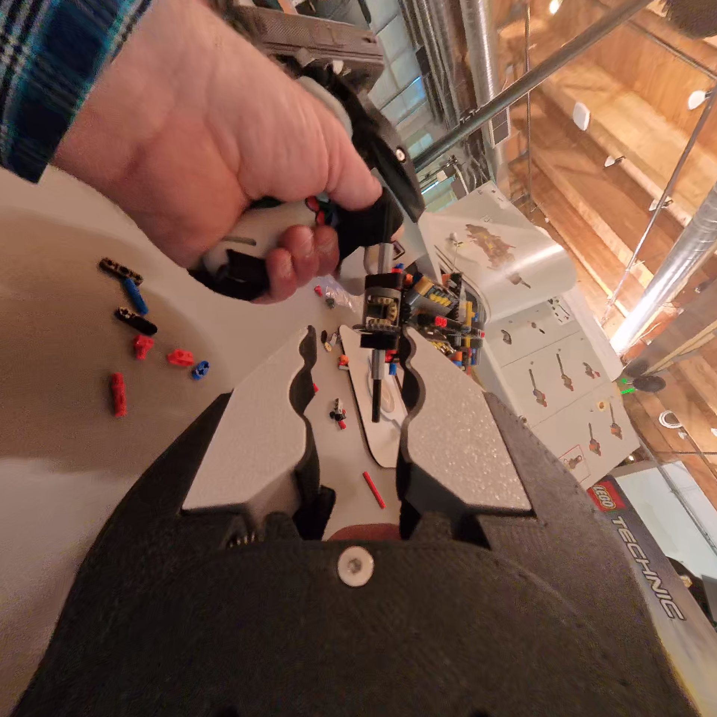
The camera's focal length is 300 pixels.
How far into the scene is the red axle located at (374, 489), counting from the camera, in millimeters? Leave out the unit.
341
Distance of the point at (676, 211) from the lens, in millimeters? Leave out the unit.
3285
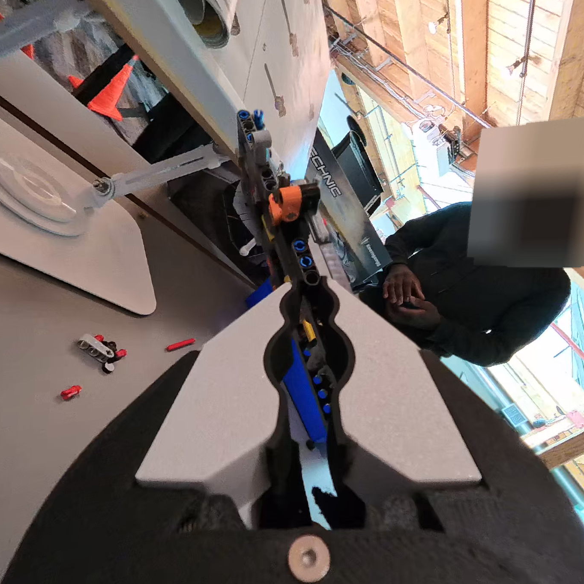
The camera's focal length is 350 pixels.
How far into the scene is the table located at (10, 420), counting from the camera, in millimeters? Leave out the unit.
175
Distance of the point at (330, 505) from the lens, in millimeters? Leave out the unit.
270
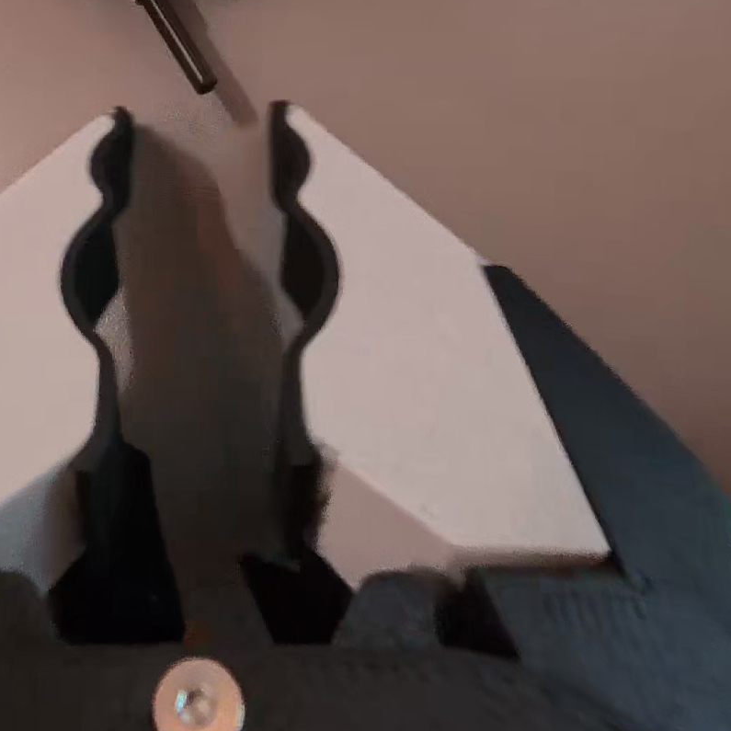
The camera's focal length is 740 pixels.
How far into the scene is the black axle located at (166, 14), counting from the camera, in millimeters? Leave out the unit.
126
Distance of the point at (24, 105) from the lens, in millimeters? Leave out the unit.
138
